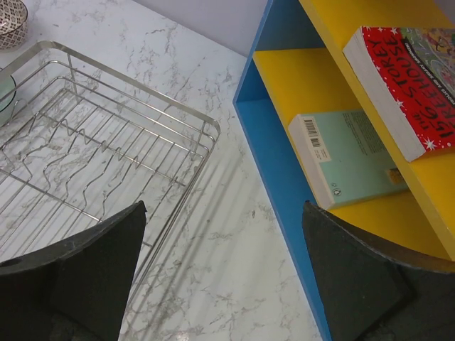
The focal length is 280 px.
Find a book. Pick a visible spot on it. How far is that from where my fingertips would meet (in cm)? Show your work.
Where the fingertips would meet: at (222, 210), depth: about 14.9 cm
Book: at (350, 168), depth: about 35.8 cm
Forward = object depth - fingertip depth = 35.8 - 14.9 = 20.9 cm
Right of the fingertips: about 16.2 cm
Down from the fingertips: about -2.4 cm
Total distance = sqrt(forward^2 + right^2 + down^2) = sqrt(20.9^2 + 16.2^2 + (-2.4)^2) = 26.6 cm
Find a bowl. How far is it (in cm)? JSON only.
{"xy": [19, 14], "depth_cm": 51.8}
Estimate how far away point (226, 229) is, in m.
0.462
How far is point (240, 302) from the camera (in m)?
0.418
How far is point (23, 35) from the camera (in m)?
0.503
